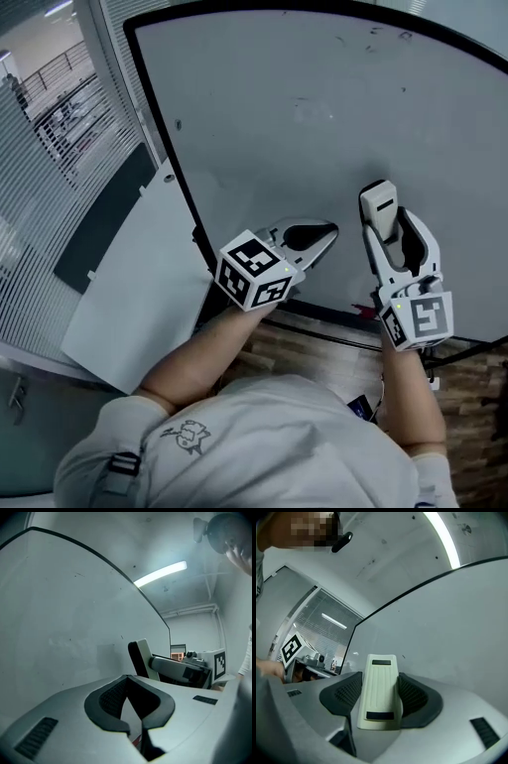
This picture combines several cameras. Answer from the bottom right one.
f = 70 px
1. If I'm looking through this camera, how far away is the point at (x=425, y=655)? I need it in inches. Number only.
5.5
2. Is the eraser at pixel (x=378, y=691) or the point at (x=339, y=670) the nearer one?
eraser at pixel (x=378, y=691)
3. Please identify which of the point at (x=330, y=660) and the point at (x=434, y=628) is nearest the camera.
point at (x=434, y=628)
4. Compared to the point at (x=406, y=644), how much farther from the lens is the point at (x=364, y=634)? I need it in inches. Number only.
8.0
